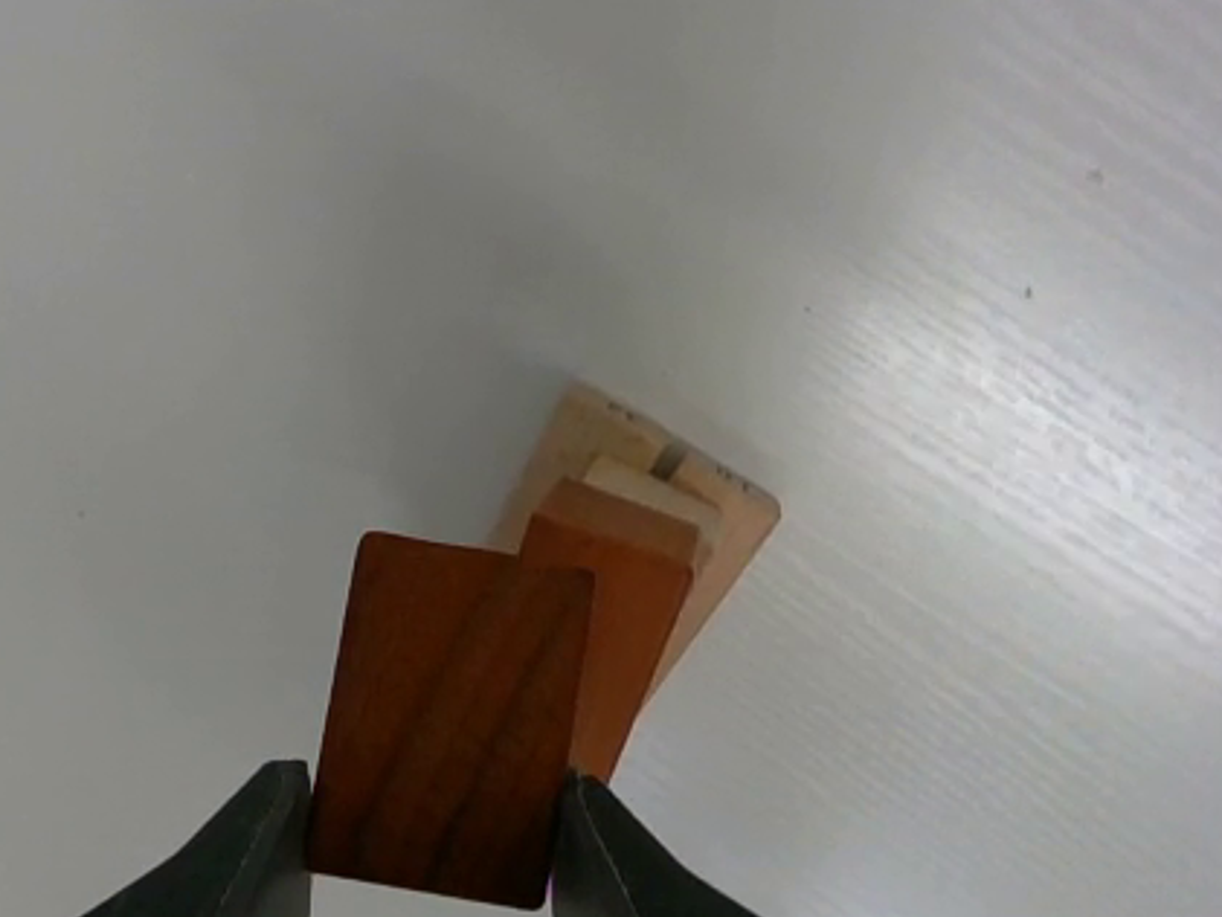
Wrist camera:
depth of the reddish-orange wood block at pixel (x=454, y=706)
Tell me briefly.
Roughly 139 millimeters.

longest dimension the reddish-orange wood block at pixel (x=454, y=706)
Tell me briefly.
around 41 millimeters

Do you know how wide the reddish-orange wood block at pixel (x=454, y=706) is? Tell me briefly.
Best guess: 29 millimeters.

